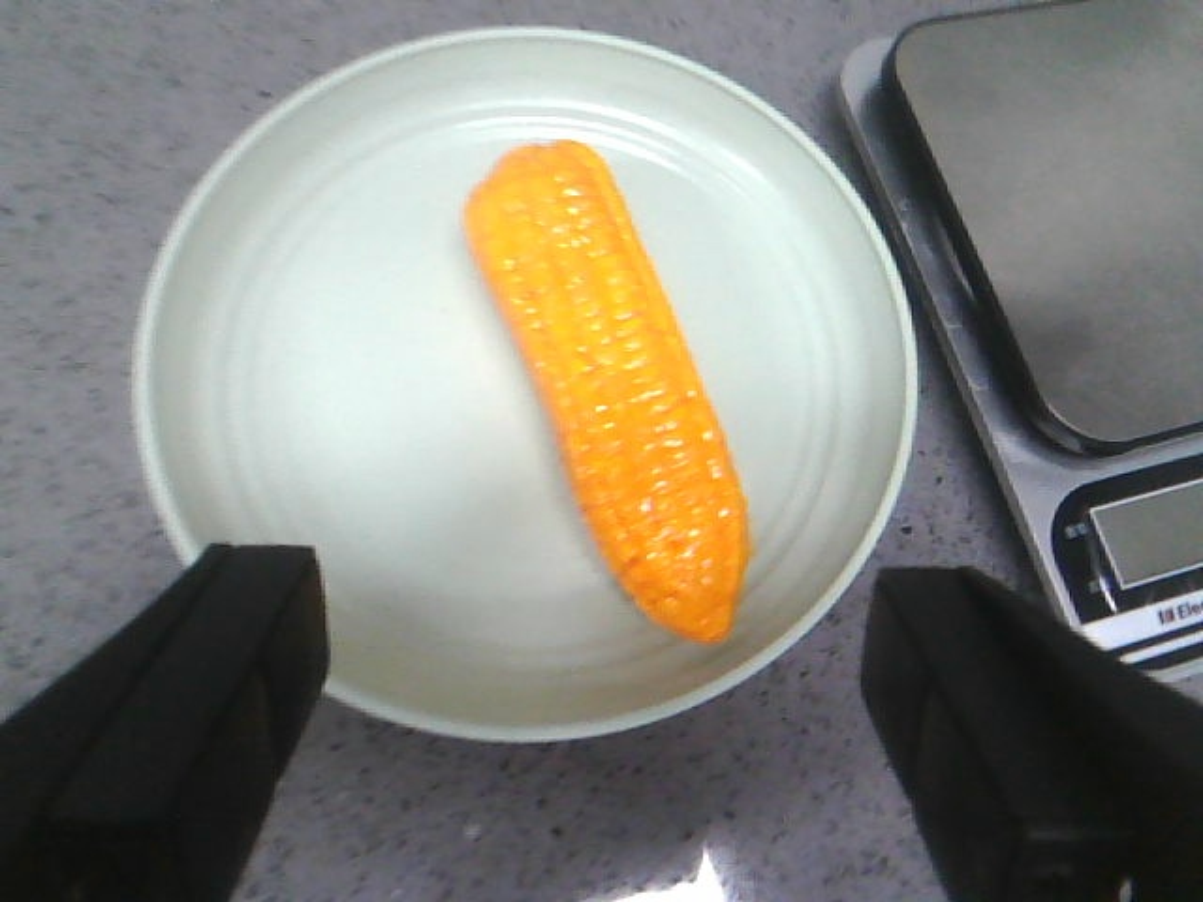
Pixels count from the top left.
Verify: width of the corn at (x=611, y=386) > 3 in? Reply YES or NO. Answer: NO
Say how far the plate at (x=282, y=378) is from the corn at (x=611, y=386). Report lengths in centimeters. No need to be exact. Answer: About 9 cm apart.
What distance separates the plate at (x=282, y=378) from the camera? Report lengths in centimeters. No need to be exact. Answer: Close to 25 cm.
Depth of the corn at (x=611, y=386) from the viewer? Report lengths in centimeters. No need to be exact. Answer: Roughly 22 cm from the viewpoint.
